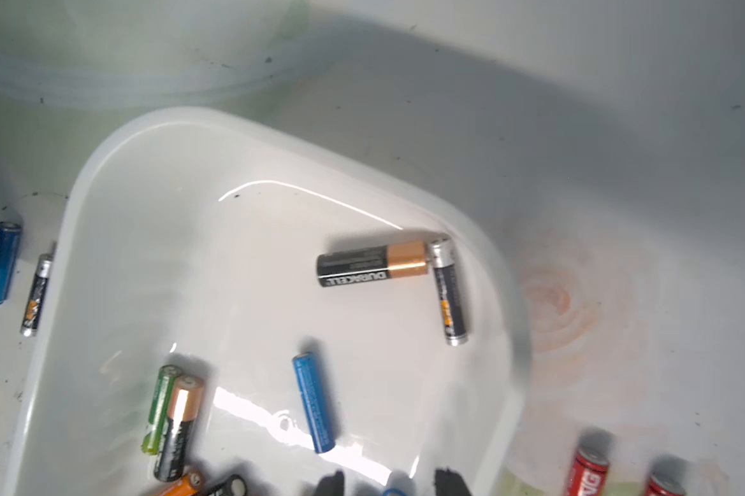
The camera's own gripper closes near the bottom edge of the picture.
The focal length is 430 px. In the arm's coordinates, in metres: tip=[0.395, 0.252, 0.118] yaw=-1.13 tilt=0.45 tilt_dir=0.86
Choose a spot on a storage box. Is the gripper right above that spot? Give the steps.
Storage box: pixel (92, 275)
Where the gripper would land: (420, 345)
Gap right in the picture: about -0.121 m
Gap up in the picture: about 0.034 m
Picture right, in the arm's axes = (cos(yaw), sin(yaw)) = (cos(-1.13), sin(-1.13)) = (0.427, -0.904)
Picture up, in the arm's axes = (-sin(yaw), cos(yaw)) = (0.904, 0.427)
Move = gap right * picture right + gap up * picture up = -0.121 * (0.427, -0.904) + 0.034 * (0.904, 0.427) = (-0.021, 0.124) m
Goal = tip + move = (0.395, 0.252) + (-0.021, 0.124) = (0.374, 0.376) m
Distance to move = sqrt((-0.021)^2 + 0.124^2) = 0.126 m
Lined up (within 0.02 m)? 0.126 >= 0.02, so no
